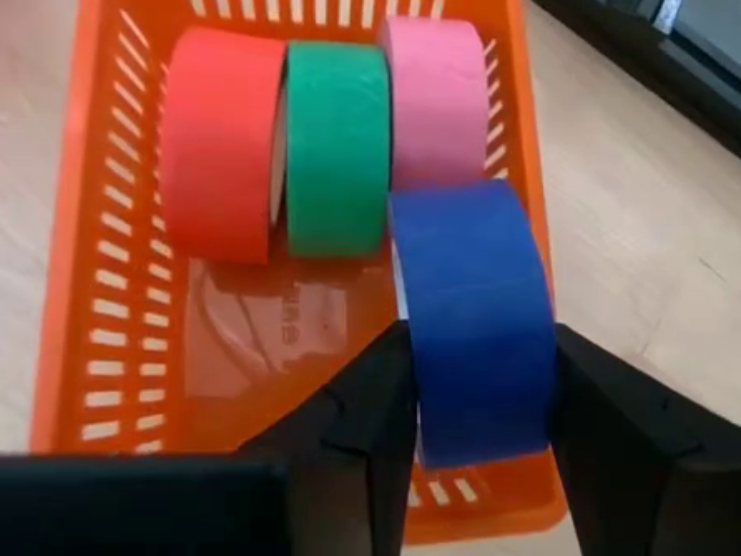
With the orange basket at (191, 346) as reference, camera depth of the blue tape roll at (476, 287): closer.
In image terms, the vertical direction the orange basket at (191, 346) must move to reach the red tape roll at (221, 130) is up.
Relative to the red tape roll at (221, 130), the blue tape roll at (476, 287) is, in the camera's directions, 56 millimeters to the right, 34 millimeters down and 32 millimeters back.
